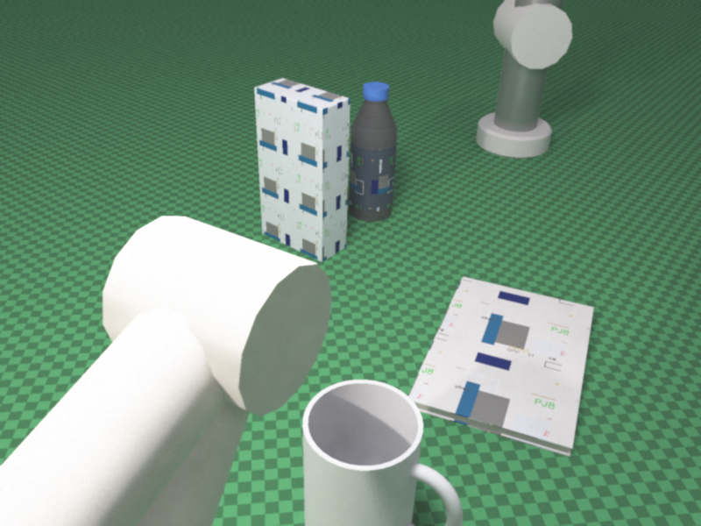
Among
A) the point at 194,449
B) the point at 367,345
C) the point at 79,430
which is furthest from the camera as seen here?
the point at 367,345

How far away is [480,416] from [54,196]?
0.630 m

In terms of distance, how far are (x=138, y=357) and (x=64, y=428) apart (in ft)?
0.099

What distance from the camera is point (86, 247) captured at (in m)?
0.774

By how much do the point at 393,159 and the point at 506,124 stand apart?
0.940 ft

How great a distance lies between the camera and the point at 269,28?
1616 mm

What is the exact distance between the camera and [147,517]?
0.233 meters

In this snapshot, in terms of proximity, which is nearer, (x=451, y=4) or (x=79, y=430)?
(x=79, y=430)

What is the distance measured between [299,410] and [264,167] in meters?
0.305

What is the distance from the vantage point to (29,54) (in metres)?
1.389

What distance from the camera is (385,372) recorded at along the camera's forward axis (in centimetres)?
61.0

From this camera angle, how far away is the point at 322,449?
46.8 centimetres

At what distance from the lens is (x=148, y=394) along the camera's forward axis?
21.0 cm

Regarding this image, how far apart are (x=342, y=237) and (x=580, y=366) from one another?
302 mm

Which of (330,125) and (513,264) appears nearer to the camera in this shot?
(330,125)

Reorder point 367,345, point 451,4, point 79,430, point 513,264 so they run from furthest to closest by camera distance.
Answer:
point 451,4 > point 513,264 > point 367,345 > point 79,430

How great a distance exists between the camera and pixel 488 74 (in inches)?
53.56

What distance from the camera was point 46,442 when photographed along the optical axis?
199 mm

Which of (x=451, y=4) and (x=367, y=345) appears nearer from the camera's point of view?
(x=367, y=345)

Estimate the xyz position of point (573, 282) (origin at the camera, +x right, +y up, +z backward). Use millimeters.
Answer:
(248, -22, -739)

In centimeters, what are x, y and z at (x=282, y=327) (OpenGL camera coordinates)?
(-2.4, -2.3, -23.3)

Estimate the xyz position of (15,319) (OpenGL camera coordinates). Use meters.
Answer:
(-0.333, -0.056, -0.660)

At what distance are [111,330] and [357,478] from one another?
20.1 cm
